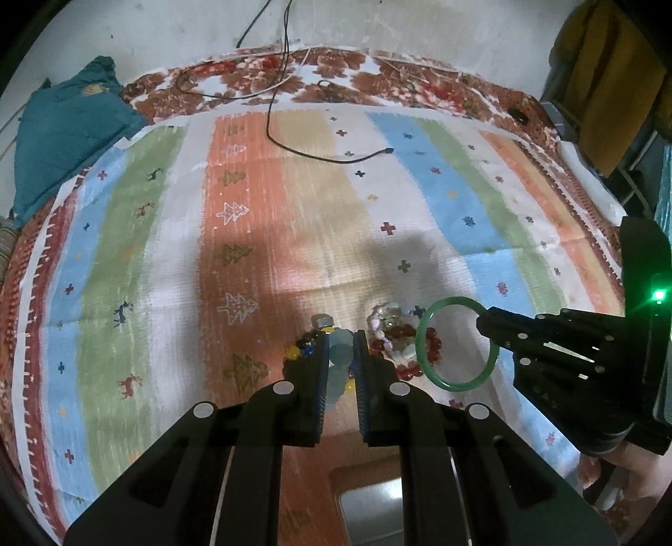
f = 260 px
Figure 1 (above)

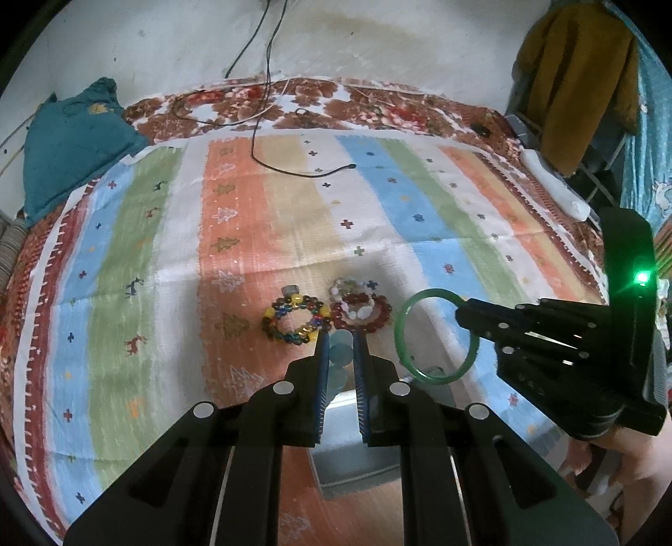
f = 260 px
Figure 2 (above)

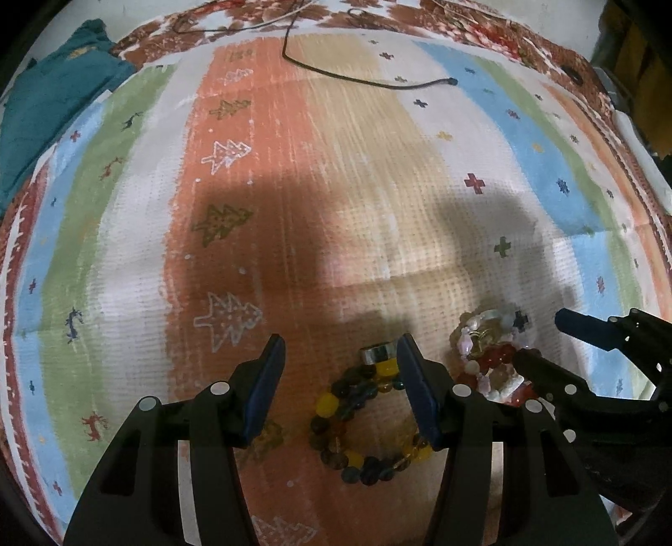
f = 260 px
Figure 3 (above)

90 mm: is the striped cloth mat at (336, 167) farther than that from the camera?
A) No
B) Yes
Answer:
B
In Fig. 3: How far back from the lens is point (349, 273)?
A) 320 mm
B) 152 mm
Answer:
B
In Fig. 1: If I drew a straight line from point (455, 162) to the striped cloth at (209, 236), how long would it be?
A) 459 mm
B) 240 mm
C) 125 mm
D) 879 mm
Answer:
A
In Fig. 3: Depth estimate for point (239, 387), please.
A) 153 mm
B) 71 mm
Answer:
B
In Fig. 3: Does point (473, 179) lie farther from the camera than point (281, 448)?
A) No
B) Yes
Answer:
B
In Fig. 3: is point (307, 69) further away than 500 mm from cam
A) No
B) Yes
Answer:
A
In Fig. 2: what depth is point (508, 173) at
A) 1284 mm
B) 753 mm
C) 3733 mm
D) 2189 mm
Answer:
B
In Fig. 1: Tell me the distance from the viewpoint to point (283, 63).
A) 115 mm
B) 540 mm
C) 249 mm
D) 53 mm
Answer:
B
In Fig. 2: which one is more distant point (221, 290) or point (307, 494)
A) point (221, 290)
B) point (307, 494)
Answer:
A
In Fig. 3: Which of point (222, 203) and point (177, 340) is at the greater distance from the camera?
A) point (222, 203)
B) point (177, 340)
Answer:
A
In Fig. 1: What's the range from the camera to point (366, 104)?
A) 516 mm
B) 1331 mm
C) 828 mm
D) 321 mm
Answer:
A
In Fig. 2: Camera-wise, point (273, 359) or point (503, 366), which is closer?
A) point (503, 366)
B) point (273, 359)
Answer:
A
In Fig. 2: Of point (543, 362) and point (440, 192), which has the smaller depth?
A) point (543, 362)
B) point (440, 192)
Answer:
A
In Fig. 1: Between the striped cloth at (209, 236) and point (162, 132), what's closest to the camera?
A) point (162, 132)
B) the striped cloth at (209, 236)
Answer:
B
